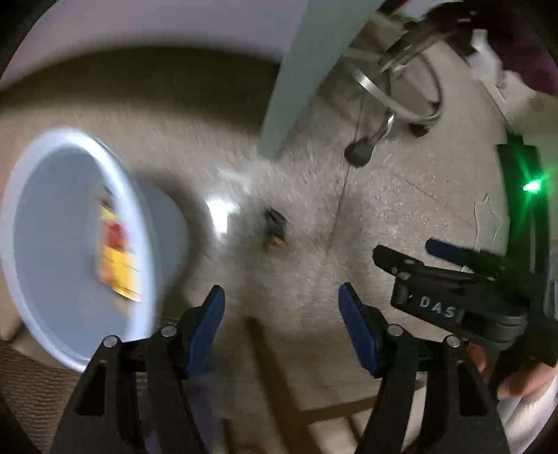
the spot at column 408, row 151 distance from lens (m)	0.471
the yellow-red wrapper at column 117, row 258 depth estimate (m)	0.259
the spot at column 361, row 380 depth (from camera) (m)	0.494
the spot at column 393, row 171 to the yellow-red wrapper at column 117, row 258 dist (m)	0.598
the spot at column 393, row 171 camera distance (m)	0.462
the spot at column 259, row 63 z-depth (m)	0.378
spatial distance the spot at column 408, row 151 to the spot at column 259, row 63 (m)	0.434
